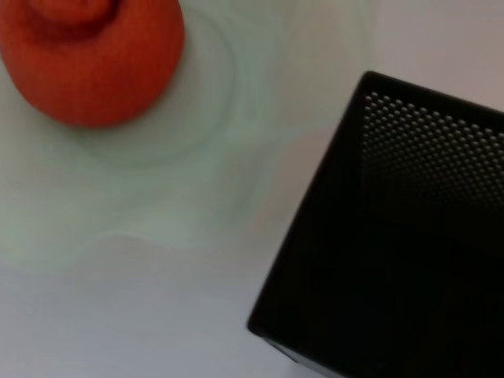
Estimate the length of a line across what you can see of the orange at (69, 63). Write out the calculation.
Physical span ≈ 7.8 cm
Endpoints: (5, 63), (177, 63)
Apparent span = 177 − 5 = 172 px
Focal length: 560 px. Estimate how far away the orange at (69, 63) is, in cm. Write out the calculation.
Depth = focal length × physical span ÷ apparent span = 560 × 7.8 ÷ 172 = 25.4 cm
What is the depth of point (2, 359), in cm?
25.4
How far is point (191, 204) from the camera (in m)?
0.26
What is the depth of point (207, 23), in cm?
28.2
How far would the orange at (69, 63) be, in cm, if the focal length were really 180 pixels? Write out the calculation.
Depth = focal length × physical span ÷ apparent span = 180 × 7.8 ÷ 172 = 8.2 cm
